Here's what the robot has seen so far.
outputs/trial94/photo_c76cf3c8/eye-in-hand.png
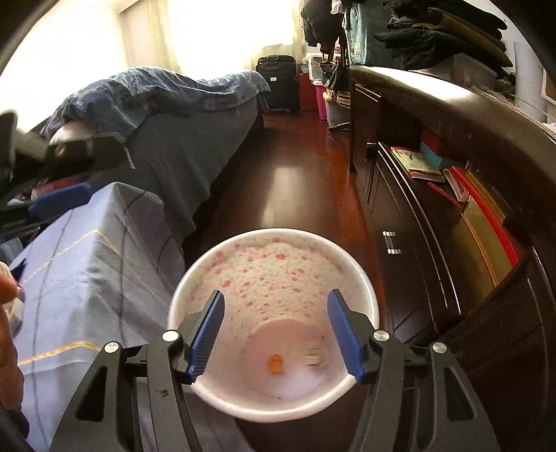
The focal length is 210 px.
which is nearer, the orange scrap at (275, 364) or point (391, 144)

The orange scrap at (275, 364)

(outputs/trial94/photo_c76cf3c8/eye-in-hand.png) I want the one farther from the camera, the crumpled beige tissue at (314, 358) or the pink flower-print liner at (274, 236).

The crumpled beige tissue

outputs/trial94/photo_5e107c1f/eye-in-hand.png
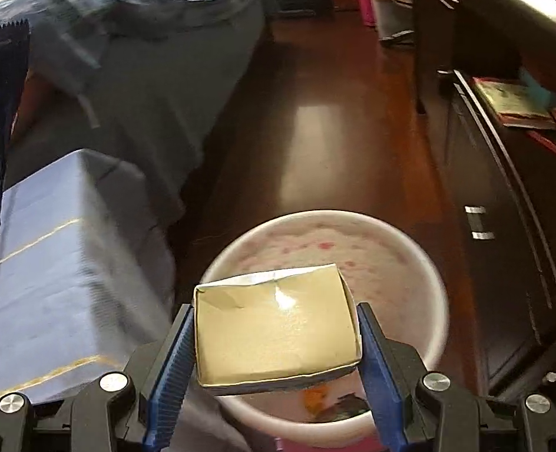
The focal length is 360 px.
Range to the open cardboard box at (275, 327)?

10.5 centimeters

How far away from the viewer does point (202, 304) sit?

11.1 centimeters

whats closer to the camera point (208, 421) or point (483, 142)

Point (208, 421)

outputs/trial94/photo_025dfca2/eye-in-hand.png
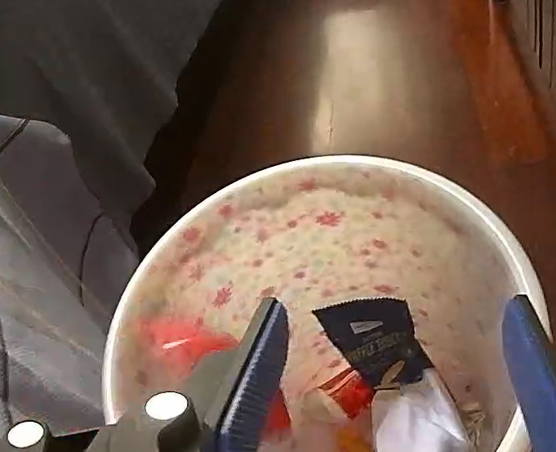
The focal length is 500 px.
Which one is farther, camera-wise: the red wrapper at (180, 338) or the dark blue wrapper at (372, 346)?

The dark blue wrapper

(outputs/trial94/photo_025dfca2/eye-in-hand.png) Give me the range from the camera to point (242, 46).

126.1 centimeters

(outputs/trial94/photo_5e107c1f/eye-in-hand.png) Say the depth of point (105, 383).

7.1 centimeters

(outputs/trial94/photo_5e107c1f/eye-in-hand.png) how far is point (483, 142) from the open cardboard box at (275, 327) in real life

60.1 centimeters

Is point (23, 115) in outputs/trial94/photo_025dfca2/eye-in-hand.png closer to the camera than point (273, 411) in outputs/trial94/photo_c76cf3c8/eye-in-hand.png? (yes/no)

No

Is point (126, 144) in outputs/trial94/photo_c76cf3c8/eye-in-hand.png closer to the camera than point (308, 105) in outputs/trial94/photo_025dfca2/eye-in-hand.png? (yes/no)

Yes

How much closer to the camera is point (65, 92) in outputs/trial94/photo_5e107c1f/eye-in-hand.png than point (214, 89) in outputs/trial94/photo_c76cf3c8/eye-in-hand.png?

33.4 centimeters

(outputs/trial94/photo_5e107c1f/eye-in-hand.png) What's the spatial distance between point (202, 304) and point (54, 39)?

49.9 centimeters

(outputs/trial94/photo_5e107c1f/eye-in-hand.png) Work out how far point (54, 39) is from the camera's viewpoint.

39.1 centimeters

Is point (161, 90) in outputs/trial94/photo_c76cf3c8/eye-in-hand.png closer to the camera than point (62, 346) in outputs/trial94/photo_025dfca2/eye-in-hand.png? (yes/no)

No

